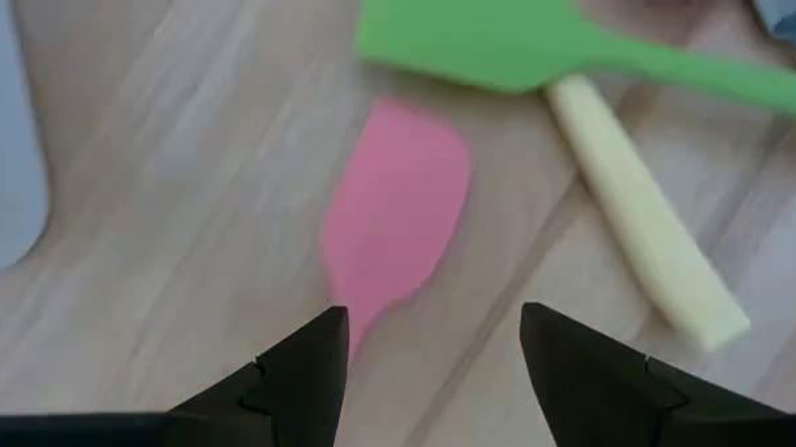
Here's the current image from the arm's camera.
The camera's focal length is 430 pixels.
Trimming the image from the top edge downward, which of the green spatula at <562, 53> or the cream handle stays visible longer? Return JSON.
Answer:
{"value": "the cream handle"}
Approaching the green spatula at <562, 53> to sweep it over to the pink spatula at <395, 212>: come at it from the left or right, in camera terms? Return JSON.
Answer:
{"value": "right"}
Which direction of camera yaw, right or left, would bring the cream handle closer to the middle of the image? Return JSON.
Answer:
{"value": "right"}
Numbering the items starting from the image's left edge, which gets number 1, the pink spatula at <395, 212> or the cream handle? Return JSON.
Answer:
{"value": "the pink spatula"}
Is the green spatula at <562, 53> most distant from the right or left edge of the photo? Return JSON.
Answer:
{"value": "left"}
